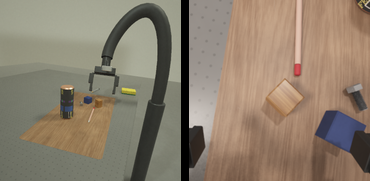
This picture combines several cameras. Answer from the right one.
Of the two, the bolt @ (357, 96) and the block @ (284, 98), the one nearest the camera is the block.
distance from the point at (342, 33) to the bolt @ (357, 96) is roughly 8 centimeters
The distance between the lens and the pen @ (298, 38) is 19 centimeters.
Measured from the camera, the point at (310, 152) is 18 centimeters away.
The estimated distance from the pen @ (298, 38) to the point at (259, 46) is 5 centimeters.
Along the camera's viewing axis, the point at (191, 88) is 17 centimeters out.
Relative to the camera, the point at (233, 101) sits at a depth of 18 centimeters.
